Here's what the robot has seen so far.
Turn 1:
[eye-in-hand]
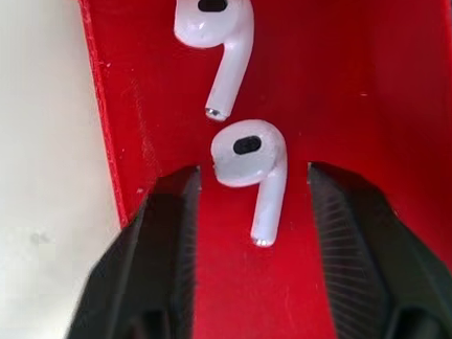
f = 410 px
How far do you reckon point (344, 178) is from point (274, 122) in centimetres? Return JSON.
{"estimate_cm": 3.8}

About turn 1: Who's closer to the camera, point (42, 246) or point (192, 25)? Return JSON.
{"estimate": "point (192, 25)"}

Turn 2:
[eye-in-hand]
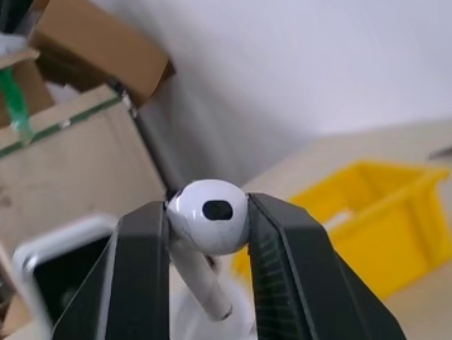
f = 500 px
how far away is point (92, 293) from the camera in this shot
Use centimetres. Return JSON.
{"estimate_cm": 6.7}

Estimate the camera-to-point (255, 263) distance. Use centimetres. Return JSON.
{"estimate_cm": 8.8}

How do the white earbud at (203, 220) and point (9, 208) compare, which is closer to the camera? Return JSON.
{"estimate": "white earbud at (203, 220)"}

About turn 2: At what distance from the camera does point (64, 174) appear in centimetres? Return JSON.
{"estimate_cm": 109.9}

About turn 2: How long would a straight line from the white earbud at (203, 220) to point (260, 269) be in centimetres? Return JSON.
{"estimate_cm": 1.8}

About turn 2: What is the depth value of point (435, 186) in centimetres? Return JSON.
{"estimate_cm": 41.4}

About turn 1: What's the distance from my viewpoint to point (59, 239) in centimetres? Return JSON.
{"estimate_cm": 12.4}

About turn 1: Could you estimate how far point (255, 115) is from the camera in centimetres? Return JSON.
{"estimate_cm": 11.6}

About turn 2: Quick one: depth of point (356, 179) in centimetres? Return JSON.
{"estimate_cm": 53.8}

